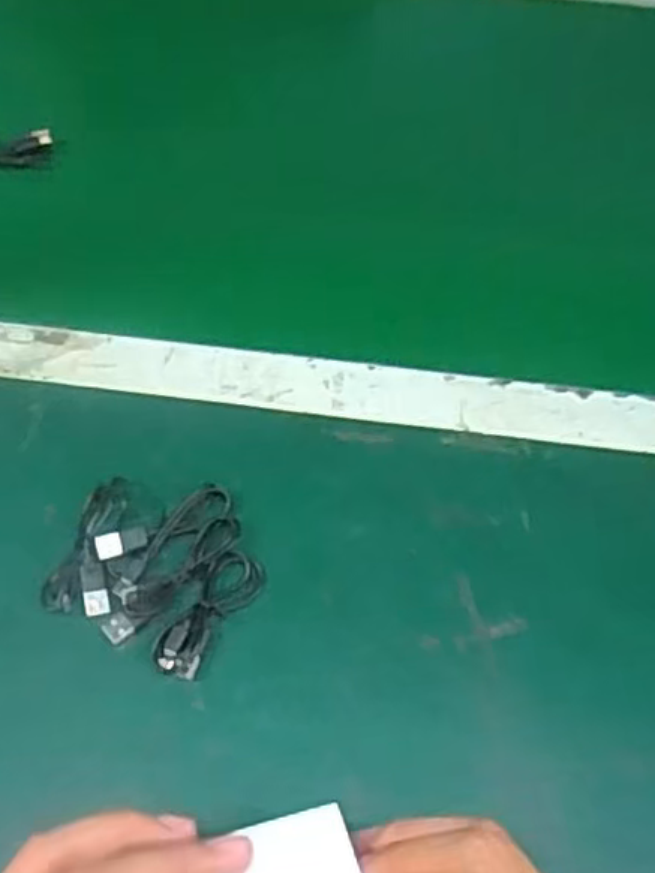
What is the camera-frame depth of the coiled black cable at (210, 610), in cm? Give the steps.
Edge pixels: (250, 556), (164, 675)
Real span across the view: about 7.7 cm
Span in the image = sqrt((250 - 164)^2 + (675 - 556)^2) = 147 px
Focal length: about 920 px
Distance from the camera = focal length * real span / span in the image = 920 * 7.7 / 147 = 48.2 cm
